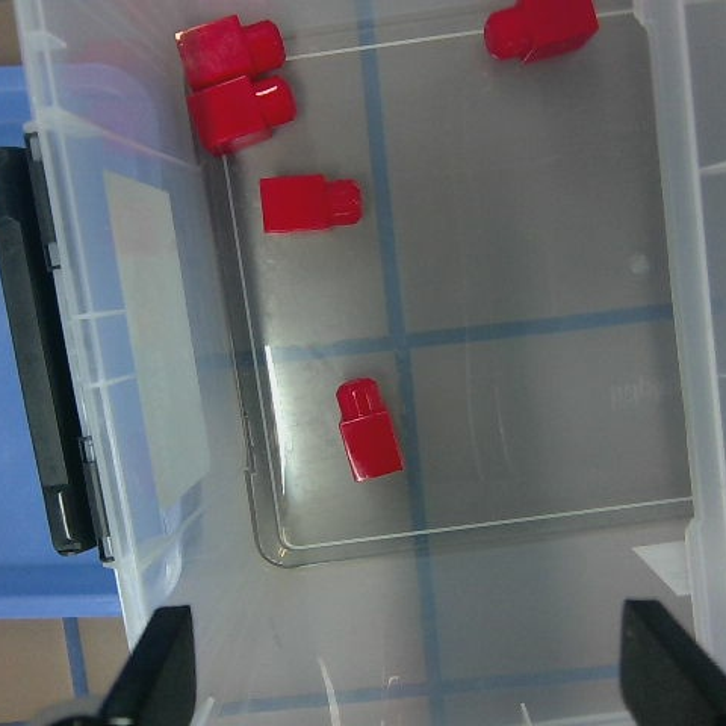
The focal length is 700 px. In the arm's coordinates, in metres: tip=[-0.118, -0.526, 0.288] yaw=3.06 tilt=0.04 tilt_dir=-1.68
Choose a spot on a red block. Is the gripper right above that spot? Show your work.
Red block: pixel (531, 31)
Going straight down, the gripper lands at: (373, 432)
Offset right in the picture: about 0.092 m
Offset up in the picture: about 0.226 m
Picture right, in the arm's axes = (cos(yaw), sin(yaw)) = (cos(3.06), sin(3.06)) = (-0.997, 0.082)
Picture up, in the arm's axes = (-sin(yaw), cos(yaw)) = (-0.082, -0.997)
Move = offset right * picture right + offset up * picture up = 0.092 * (-0.997, 0.082) + 0.226 * (-0.082, -0.997) = (-0.110, -0.218) m
New position = tip + move = (-0.118, -0.526) + (-0.110, -0.218) = (-0.228, -0.744) m
Distance to move = sqrt((-0.110)^2 + (-0.218)^2) = 0.244 m
Lined up (within 0.02 m)? 0.244 >= 0.02, so no
